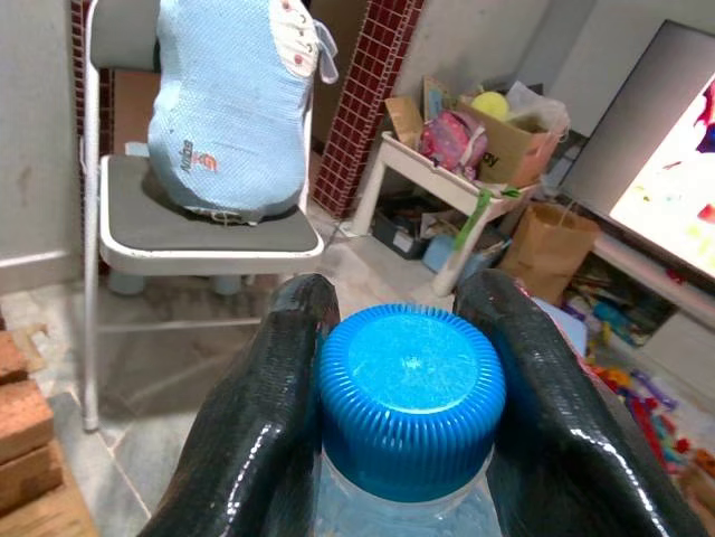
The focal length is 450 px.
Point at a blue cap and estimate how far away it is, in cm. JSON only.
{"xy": [413, 392], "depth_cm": 6.4}
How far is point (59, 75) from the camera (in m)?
0.90
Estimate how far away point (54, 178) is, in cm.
99.8
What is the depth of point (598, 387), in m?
0.06
